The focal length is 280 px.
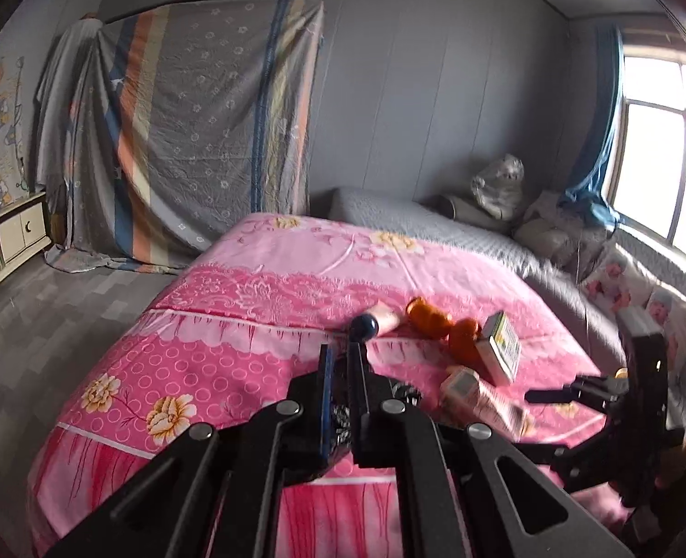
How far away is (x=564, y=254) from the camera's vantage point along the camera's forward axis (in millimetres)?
1380

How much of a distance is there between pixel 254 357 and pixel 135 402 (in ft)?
0.43

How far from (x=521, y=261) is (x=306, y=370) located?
1.44m

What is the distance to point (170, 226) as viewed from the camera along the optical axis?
1.34 metres

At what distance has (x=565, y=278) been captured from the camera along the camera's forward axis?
124.9cm

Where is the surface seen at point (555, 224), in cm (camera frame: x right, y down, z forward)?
(151.2, -38.8, 155.5)

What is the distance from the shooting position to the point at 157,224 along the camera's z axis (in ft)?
4.39

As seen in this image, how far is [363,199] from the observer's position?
165.7cm

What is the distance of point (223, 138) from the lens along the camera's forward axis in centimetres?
122.3

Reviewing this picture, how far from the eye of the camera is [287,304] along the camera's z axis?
361 mm

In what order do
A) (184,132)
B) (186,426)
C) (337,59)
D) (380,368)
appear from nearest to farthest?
(186,426) → (380,368) → (184,132) → (337,59)

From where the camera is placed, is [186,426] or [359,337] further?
[359,337]

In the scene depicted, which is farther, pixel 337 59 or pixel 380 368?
pixel 337 59

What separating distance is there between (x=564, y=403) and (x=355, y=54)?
2103mm

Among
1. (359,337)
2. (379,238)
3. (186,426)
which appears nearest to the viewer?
(186,426)

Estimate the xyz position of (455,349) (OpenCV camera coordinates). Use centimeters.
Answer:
(13.9, 8.7, 32.0)

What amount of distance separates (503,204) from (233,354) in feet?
6.99

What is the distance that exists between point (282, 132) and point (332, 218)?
1.685ft

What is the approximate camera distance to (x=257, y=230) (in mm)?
569

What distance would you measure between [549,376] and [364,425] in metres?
0.38

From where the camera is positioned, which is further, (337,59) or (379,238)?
(337,59)

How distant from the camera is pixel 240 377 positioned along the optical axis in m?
0.24

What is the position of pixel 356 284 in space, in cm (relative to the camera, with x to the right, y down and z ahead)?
(2.2, 0.9, 44.1)
